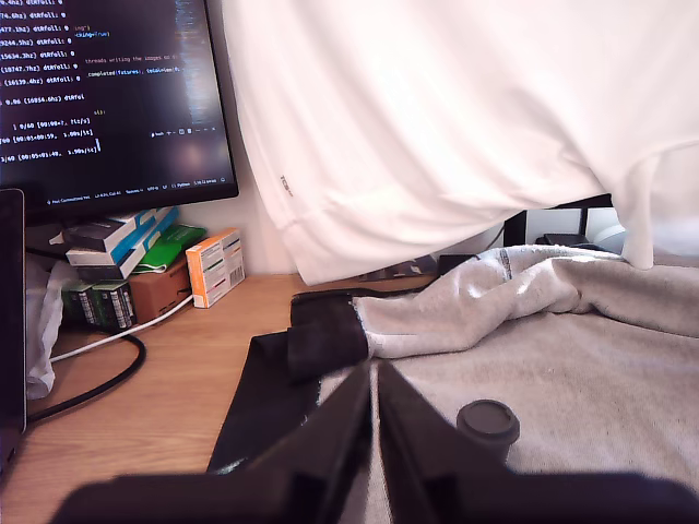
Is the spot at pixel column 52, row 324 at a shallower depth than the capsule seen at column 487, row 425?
no
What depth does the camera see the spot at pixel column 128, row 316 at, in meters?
0.540 m
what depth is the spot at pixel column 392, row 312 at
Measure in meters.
0.486 m
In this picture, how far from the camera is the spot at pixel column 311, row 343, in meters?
0.428 m
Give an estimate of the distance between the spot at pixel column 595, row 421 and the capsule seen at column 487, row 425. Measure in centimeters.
10.2 cm
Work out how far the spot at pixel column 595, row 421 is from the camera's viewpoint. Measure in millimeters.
339 mm
